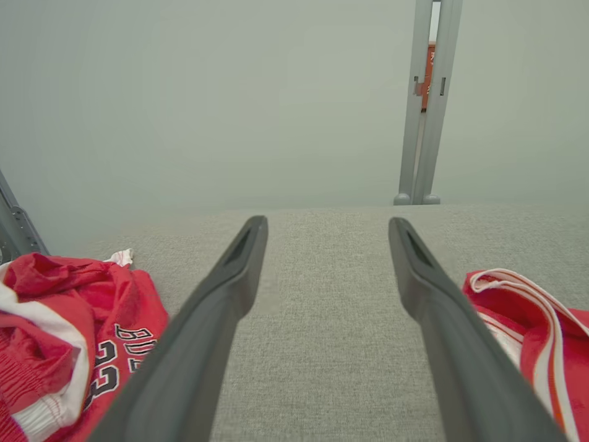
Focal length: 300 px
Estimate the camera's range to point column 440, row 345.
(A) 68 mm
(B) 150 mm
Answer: A
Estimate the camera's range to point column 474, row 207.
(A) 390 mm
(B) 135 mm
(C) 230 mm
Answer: A
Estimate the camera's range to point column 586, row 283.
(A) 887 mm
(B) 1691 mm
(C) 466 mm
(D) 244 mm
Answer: D
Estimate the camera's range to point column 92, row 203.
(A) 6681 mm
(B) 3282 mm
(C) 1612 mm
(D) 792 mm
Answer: D
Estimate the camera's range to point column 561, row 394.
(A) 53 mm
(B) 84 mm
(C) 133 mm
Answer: C
